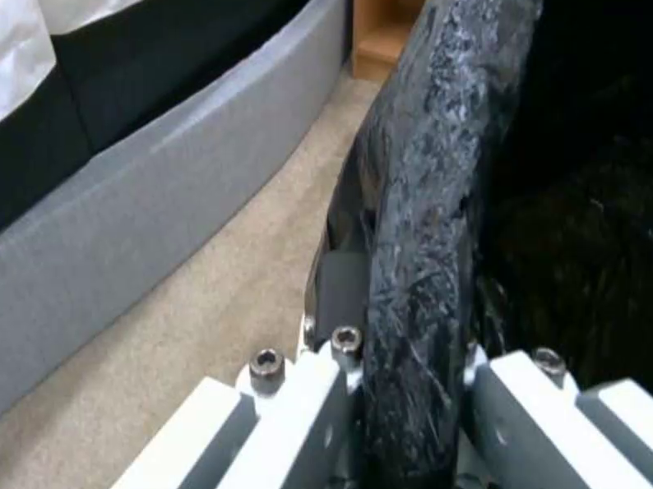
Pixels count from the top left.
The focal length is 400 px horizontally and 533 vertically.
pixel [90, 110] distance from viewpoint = 51 centimetres
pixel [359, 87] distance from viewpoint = 101 centimetres
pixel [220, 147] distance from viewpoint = 66 centimetres
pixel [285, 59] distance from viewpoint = 75 centimetres
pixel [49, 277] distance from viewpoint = 50 centimetres
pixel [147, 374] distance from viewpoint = 55 centimetres
